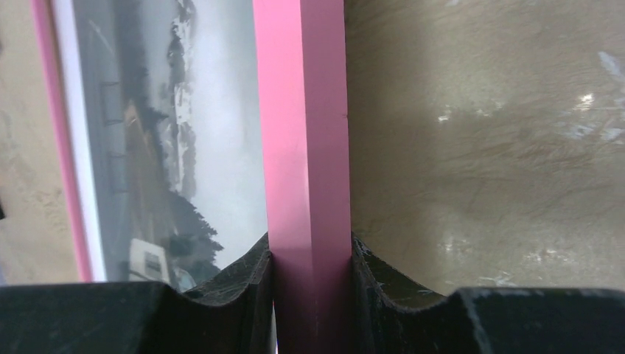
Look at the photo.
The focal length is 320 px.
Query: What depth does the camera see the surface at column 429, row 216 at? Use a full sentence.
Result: In camera coordinates, the surface at column 429, row 216 has a depth of 6.8 in.
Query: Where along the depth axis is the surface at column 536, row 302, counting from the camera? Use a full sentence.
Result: The distance from the camera to the surface at column 536, row 302 is 1.3 in.
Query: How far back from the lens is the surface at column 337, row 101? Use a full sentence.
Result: The distance from the camera to the surface at column 337, row 101 is 4.3 in.
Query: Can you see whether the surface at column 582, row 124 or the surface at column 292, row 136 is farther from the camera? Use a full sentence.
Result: In terms of distance to the camera, between the surface at column 582, row 124 and the surface at column 292, row 136 the larger belongs to the surface at column 582, row 124.
